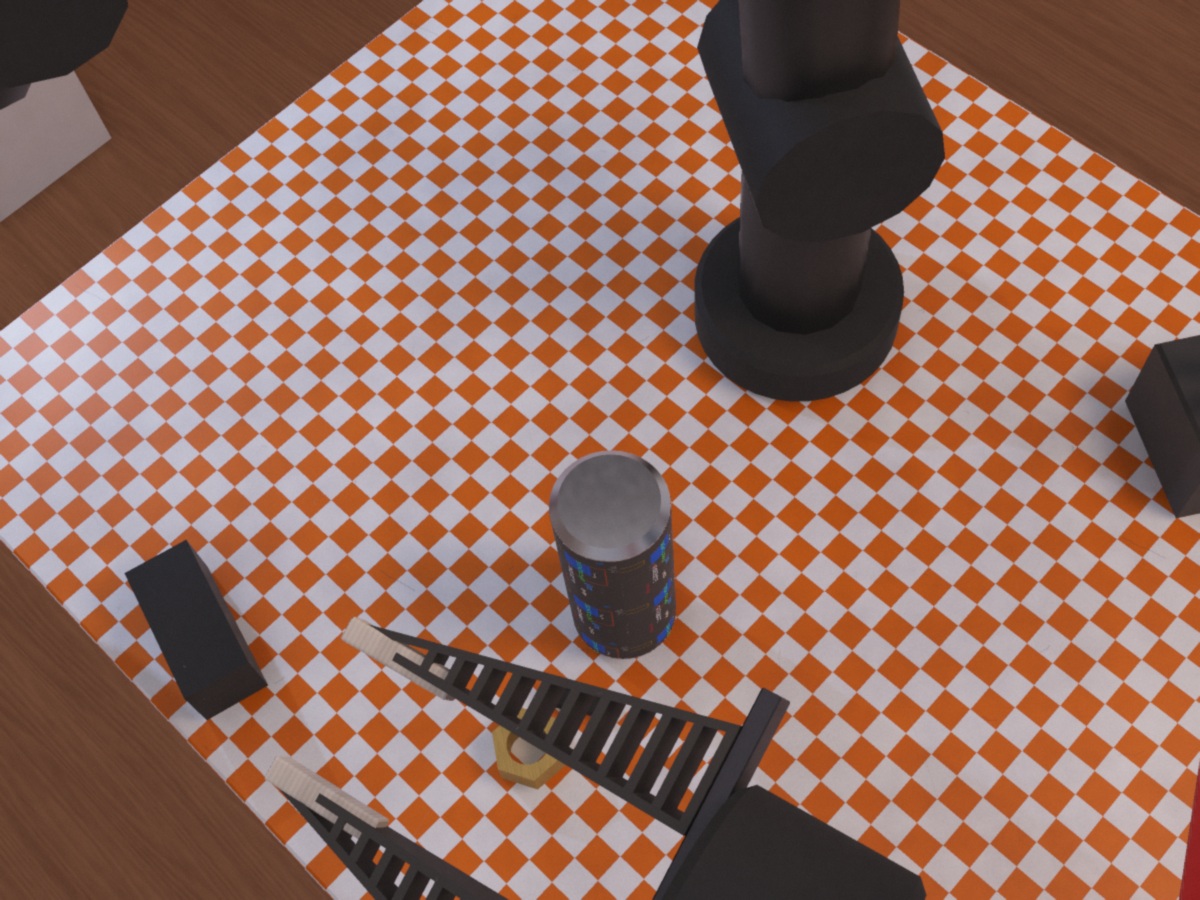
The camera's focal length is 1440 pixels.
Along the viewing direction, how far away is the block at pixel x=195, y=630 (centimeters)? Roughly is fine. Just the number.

71

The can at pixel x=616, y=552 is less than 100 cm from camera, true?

yep

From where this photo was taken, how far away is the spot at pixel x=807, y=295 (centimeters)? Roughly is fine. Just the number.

74

